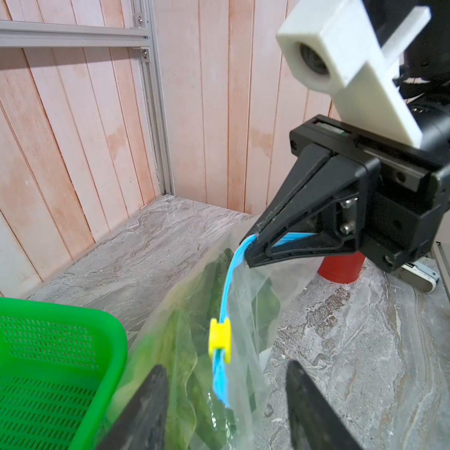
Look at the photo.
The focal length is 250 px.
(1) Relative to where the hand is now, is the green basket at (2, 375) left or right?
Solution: Hmm, left.
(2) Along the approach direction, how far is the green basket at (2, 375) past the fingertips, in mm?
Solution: The green basket at (2, 375) is 160 mm ahead.
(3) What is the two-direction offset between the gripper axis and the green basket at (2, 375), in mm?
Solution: It's 307 mm to the left and 233 mm down.
